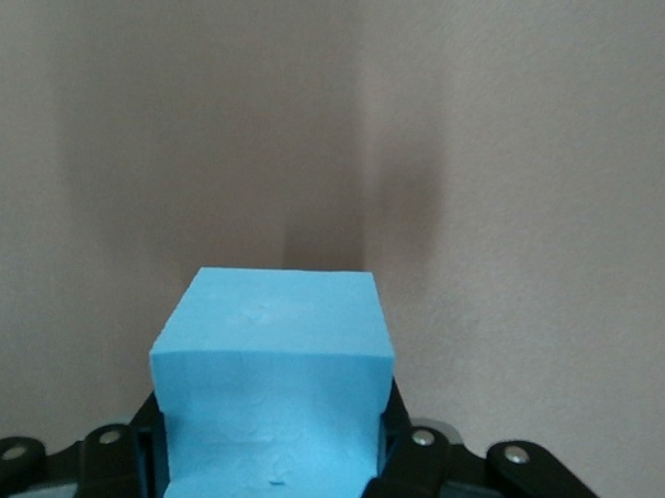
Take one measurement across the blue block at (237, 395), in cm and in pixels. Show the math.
Actual span ≈ 5.6 cm
Opposite edges: (157, 395), (388, 395)
Apparent span = 388 − 157 = 231 px
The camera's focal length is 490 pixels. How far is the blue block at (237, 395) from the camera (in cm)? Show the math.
Distance from the camera = focal length × actual span ÷ apparent span = 490 × 5.6 ÷ 231 = 11.9 cm
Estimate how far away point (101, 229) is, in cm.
20.5
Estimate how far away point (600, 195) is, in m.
0.17
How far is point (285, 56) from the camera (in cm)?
18.1
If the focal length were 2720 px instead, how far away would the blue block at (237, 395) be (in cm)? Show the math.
Distance from the camera = focal length × actual span ÷ apparent span = 2720 × 5.6 ÷ 231 = 65.9 cm
